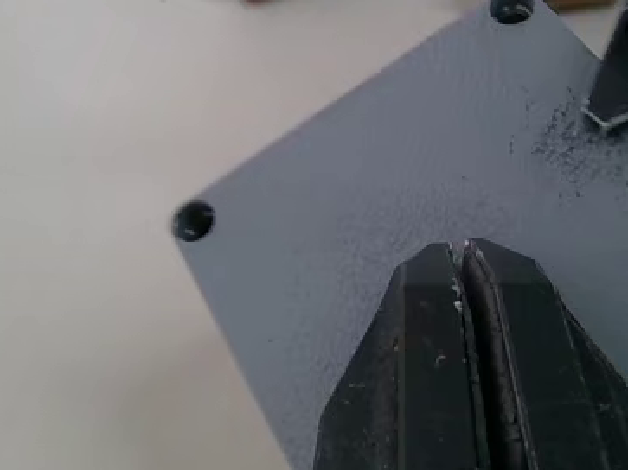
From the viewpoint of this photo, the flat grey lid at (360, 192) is 0.117 m away.
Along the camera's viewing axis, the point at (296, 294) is 0.114 m out.
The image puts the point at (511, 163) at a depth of 0.110 m.
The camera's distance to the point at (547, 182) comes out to 0.106 m.
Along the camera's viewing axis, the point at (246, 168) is 0.126 m out.
